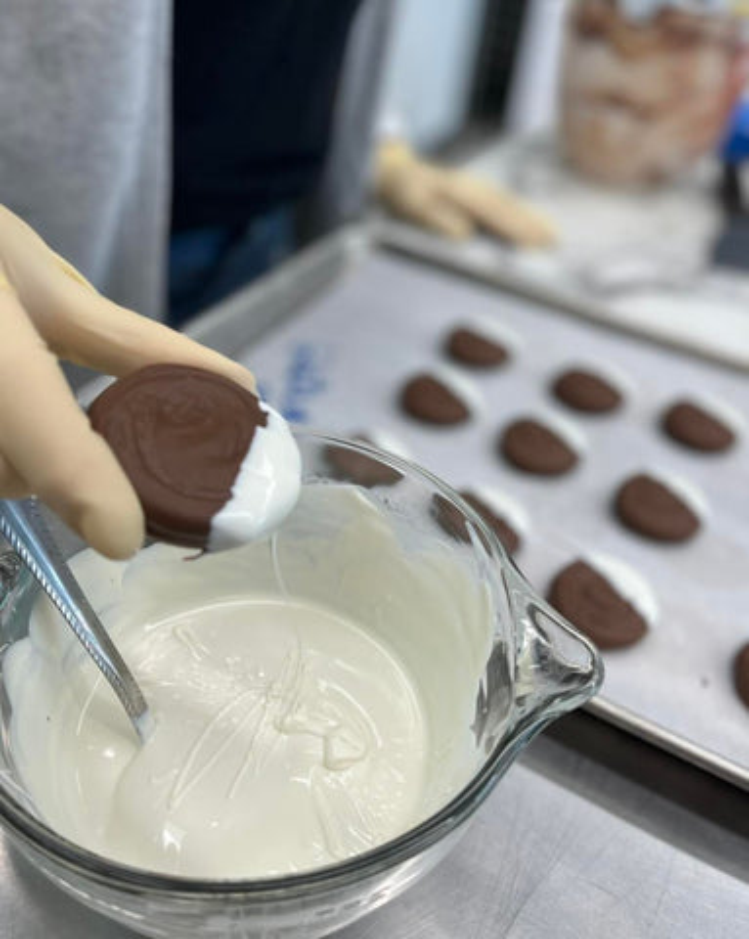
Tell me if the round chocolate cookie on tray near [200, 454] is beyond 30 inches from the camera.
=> no
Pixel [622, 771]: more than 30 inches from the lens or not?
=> no
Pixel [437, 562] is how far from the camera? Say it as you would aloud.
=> sixteen inches
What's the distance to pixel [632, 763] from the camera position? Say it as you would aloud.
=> seventeen inches
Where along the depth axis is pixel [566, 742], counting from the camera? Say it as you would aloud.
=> seventeen inches
